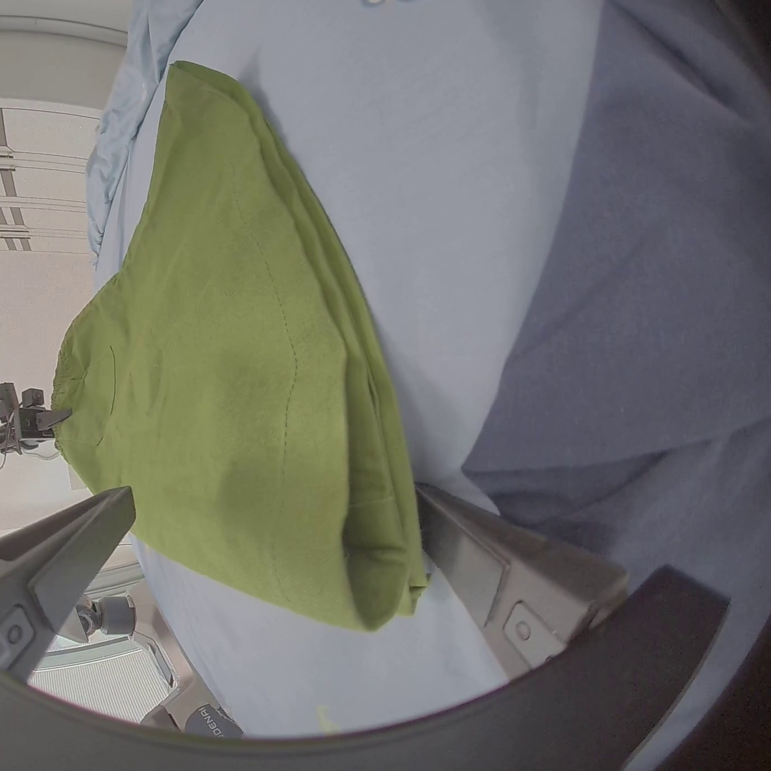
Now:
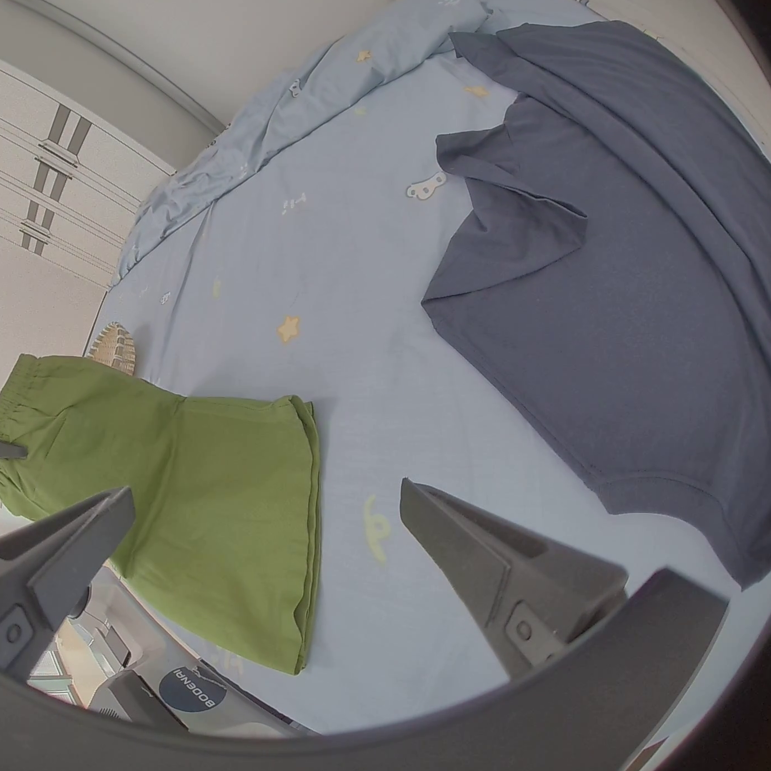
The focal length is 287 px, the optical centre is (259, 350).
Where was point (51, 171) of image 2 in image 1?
out of view
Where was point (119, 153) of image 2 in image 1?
[45, 122]
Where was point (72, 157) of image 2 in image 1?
[3, 149]
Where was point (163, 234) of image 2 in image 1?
[106, 198]
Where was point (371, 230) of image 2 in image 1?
[294, 123]
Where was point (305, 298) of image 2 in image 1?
hidden
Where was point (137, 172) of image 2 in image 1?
[74, 132]
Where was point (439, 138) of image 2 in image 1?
out of view
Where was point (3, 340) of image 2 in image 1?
[32, 341]
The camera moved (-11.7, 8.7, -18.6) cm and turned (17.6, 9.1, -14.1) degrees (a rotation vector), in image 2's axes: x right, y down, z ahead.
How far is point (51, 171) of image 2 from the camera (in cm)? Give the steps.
In image 1: out of view, so can't triangulate
Depth by eye ≈ 122.0 cm
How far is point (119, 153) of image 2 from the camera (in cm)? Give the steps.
In image 1: (45, 122)
Lens distortion: too large to triangulate
Depth by eye ≈ 114.7 cm
